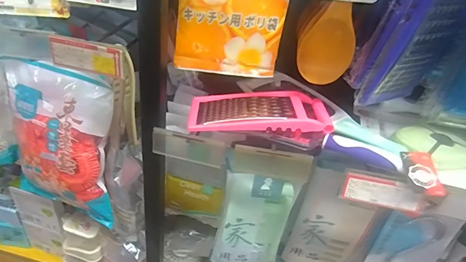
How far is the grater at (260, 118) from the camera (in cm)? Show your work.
Opposite edges: (190, 105), (333, 125)
Actual size ≈ 21.9 cm
Size in pixels = √((333 - 190)² + (125 - 105)²) = 144 px
Focal length ≈ 330 px
Distance from the camera = focal length × actual size / size in pixels = 330 × 21.9 / 144 = 50.2 cm
